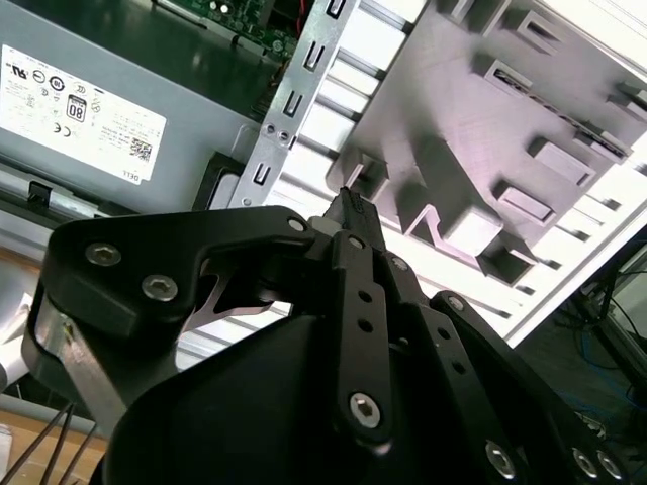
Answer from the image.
1. Please tell me whether the surface at (170, 302) or the surface at (437, 199) is farther from the camera.
surface at (437, 199)
2. What's the distance from my viewpoint to the surface at (358, 128)? Answer in centimeters. Roughly is fine. Just the number.
35
3. Could you work out the distance between the surface at (170, 302) and the surface at (159, 357)? Answer in centimeters. Roughly is fine. Just the number.
1
4. The surface at (221, 308) vs the surface at (187, 413): is the first one nearer the camera?
no
5. What's the depth of the surface at (140, 320) in this frame? Answer in centimeters. Roughly is fine. Just the number.
7
